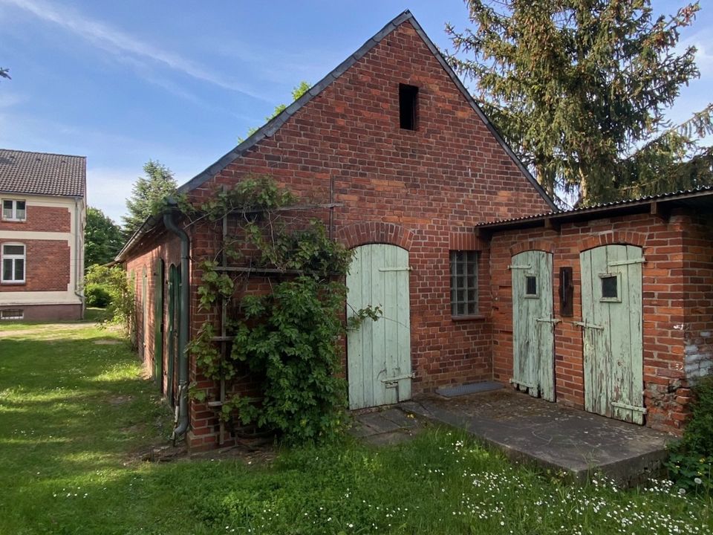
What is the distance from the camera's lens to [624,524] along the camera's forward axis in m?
3.50

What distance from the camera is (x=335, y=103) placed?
6.70 metres

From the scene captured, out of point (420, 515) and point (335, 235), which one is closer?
point (420, 515)

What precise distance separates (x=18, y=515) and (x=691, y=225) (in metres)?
7.50

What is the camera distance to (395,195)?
7141mm

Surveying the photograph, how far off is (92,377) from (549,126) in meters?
15.0

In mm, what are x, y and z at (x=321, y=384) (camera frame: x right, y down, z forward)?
(-412, 1365, 5207)

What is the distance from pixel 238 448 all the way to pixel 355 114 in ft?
16.4

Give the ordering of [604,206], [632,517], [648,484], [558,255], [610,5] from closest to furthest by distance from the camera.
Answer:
1. [632,517]
2. [648,484]
3. [604,206]
4. [558,255]
5. [610,5]

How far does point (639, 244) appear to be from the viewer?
5.59 meters

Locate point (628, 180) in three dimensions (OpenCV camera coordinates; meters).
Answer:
(9.20, -2.93, 15.09)

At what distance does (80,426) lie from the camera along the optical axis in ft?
21.1

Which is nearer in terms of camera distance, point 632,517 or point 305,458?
point 632,517

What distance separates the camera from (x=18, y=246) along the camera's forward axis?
2336 cm

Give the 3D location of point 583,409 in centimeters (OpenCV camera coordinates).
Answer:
(318, 198, 626)

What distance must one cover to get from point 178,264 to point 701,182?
14.9 meters

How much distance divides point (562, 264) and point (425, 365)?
2621 millimetres

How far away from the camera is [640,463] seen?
15.0 feet

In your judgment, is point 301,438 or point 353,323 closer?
point 301,438

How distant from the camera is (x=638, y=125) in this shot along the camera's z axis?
14.8 metres

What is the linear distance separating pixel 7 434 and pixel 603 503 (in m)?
7.20

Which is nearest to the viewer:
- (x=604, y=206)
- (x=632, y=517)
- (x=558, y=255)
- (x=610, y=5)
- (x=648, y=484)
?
(x=632, y=517)

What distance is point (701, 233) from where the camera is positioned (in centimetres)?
536
